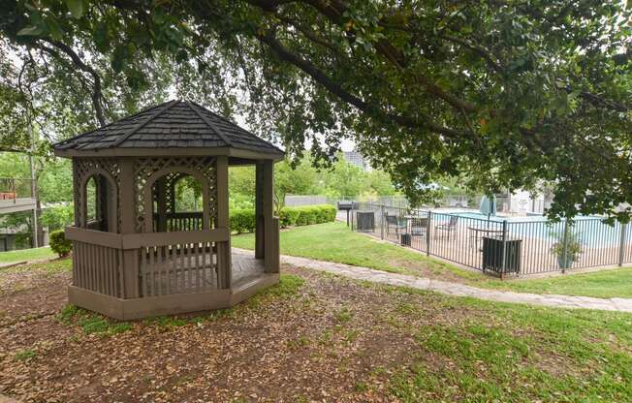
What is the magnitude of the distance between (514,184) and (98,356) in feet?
20.6

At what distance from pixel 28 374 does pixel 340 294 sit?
4.59 meters

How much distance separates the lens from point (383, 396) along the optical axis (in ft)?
11.1

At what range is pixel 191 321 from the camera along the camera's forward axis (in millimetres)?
5098

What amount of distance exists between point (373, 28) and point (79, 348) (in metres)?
5.23

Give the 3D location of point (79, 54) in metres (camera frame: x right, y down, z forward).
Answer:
(-5.95, -3.69, 8.62)

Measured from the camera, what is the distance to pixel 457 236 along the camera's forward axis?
13523mm

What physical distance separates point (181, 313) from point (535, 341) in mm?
5129

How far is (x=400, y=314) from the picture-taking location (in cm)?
559

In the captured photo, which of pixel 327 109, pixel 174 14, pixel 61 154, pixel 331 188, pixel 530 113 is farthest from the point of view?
pixel 331 188

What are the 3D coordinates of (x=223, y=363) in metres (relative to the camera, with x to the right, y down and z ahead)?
(-1.07, 1.88, 3.97)

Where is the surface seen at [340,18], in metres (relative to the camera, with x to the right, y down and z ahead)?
(0.29, -2.15, 4.04)

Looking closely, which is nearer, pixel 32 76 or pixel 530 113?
pixel 530 113

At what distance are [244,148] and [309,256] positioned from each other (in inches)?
225

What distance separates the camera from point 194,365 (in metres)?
3.92

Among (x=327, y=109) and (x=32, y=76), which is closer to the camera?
(x=327, y=109)

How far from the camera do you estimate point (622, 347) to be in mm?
4594

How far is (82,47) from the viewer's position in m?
8.35

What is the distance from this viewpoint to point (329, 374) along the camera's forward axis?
377cm

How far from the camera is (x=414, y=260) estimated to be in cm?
996

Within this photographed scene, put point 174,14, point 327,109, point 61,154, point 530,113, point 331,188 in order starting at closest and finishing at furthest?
point 530,113, point 174,14, point 61,154, point 327,109, point 331,188

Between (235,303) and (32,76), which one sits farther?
(32,76)

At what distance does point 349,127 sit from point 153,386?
18.2 feet
